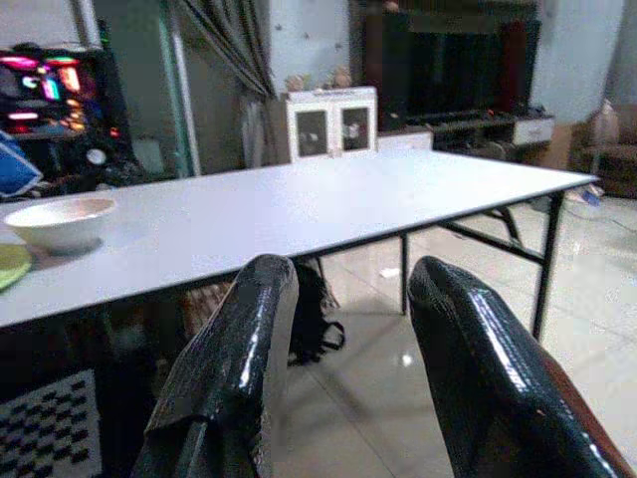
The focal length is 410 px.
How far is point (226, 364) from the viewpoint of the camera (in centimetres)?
6.2

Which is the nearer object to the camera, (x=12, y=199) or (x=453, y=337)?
(x=453, y=337)

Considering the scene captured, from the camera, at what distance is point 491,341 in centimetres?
6.5

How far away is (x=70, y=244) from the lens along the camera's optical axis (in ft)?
2.051

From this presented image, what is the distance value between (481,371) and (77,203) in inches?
30.78

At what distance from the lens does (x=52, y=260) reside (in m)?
0.601

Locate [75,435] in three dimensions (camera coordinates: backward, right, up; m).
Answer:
(-0.869, -0.531, -0.423)

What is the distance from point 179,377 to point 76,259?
0.639 meters

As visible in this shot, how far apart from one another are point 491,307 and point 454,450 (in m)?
0.029

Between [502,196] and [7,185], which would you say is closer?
[502,196]

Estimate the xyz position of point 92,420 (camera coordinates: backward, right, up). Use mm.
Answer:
(-906, -516, -408)

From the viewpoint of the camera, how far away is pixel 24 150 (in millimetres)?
1271

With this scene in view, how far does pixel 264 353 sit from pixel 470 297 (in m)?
0.038

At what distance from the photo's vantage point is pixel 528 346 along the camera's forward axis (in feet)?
0.212

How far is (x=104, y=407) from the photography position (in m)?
0.964

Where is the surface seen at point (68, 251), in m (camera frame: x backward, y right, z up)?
(-0.633, -0.398, -0.019)

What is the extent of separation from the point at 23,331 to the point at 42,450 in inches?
22.29

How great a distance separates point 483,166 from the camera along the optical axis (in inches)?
42.01

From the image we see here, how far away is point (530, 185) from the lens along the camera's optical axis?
0.866 m

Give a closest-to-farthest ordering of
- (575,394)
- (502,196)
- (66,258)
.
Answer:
1. (575,394)
2. (66,258)
3. (502,196)

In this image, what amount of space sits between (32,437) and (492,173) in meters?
1.199

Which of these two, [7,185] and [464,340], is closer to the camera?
[464,340]

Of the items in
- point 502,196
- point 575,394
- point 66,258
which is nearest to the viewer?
point 575,394
